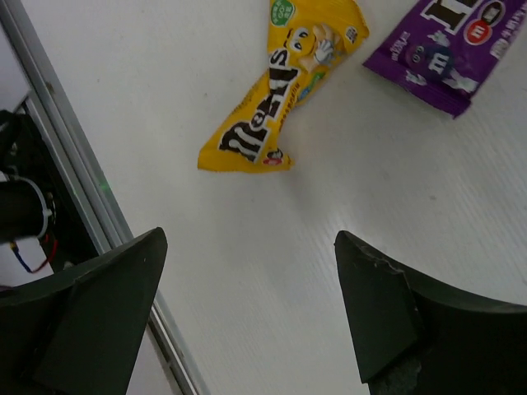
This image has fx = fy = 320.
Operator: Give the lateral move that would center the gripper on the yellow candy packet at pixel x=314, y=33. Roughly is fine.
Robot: Right: 3 centimetres
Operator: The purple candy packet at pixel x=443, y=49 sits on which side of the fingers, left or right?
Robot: Right
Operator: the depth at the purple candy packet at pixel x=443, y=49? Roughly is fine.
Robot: Around 16 centimetres
